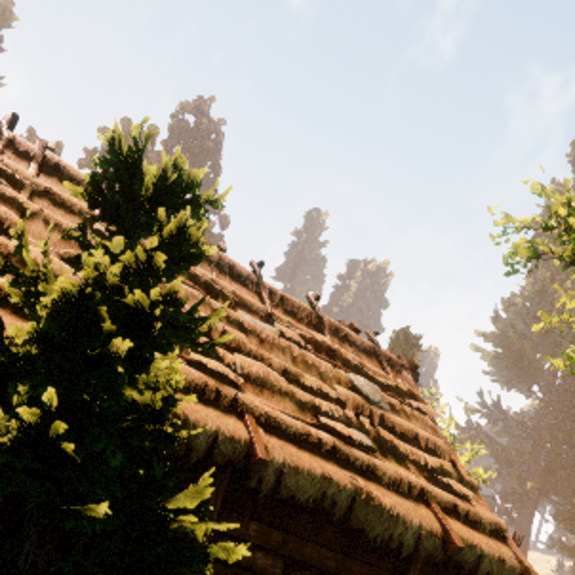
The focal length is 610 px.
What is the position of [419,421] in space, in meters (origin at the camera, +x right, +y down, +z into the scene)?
(2.78, 2.96, 13.39)

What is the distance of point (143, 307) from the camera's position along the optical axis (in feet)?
14.9

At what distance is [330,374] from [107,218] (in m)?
7.18

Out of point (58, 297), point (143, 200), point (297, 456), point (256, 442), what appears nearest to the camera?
point (58, 297)

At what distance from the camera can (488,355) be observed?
8300 centimetres

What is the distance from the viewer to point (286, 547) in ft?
28.9

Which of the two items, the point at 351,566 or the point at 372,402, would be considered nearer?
the point at 351,566

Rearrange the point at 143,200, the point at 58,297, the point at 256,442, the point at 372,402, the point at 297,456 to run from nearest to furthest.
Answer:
1. the point at 58,297
2. the point at 143,200
3. the point at 256,442
4. the point at 297,456
5. the point at 372,402

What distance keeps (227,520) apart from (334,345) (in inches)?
228

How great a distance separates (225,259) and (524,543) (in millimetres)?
67819

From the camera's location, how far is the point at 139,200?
6.17 m

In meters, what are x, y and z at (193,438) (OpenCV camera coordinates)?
(-1.28, 2.05, 7.89)

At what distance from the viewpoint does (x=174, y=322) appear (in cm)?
524

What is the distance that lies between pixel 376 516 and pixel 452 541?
145 centimetres

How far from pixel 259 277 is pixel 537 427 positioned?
77221 millimetres

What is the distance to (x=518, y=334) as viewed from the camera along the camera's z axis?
82855mm

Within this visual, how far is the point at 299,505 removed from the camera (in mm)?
9103

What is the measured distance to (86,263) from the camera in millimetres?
4943

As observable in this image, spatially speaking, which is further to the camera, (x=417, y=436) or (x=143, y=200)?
(x=417, y=436)

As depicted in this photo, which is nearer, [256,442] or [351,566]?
[256,442]

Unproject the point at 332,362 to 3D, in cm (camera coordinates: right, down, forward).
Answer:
(87, 164, 1295)

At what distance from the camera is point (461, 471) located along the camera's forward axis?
487 inches

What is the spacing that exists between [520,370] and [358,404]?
7714 centimetres
